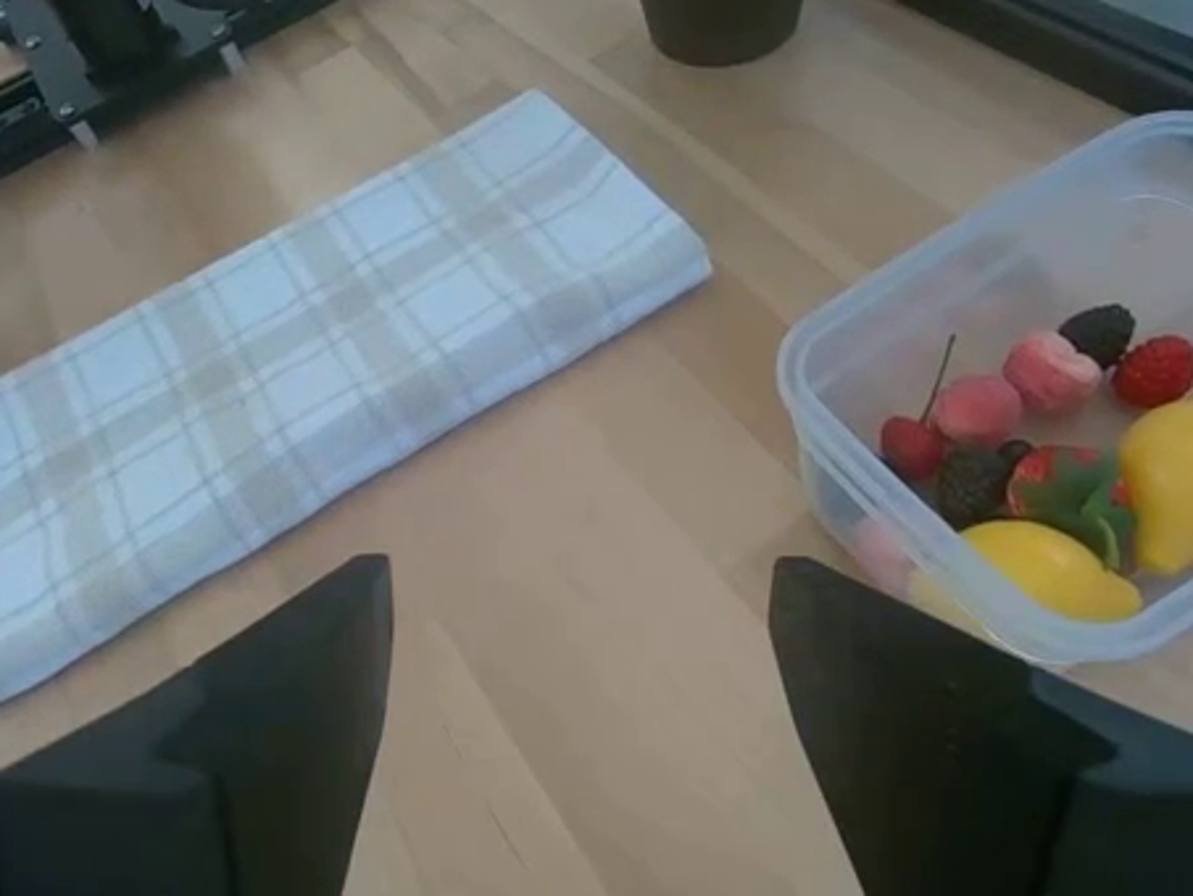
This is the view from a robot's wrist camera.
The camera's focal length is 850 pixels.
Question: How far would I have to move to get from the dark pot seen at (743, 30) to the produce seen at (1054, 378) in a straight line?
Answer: 259 millimeters.

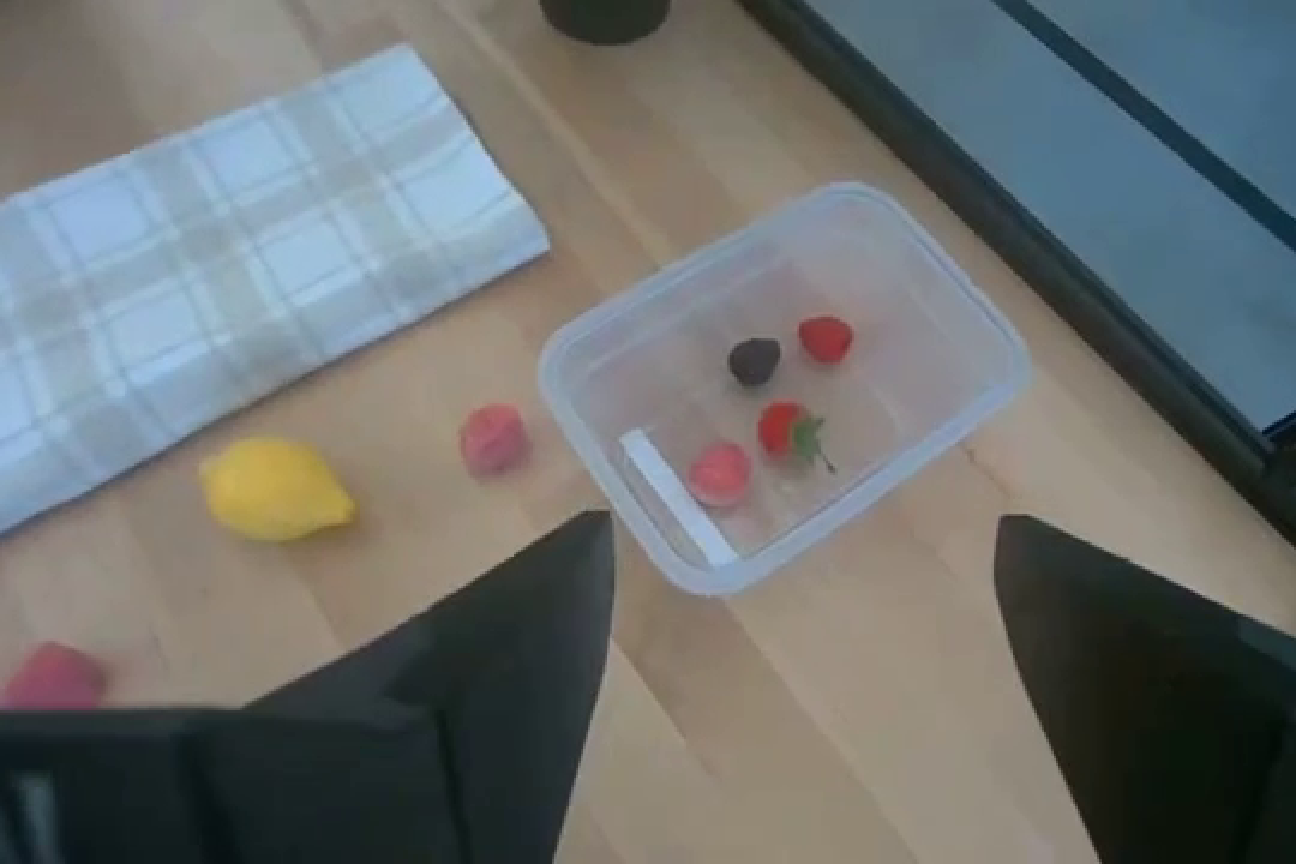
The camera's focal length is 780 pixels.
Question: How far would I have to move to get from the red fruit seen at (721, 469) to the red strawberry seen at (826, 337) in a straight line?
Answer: 87 millimeters.

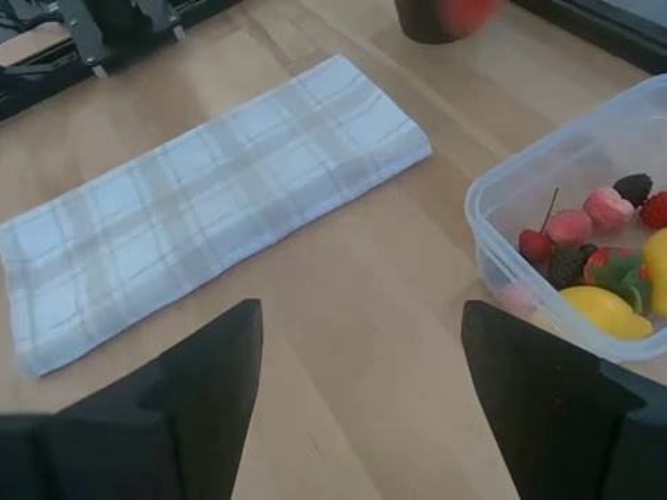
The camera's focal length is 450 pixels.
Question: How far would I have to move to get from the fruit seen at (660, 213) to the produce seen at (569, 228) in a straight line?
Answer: 61 millimeters.

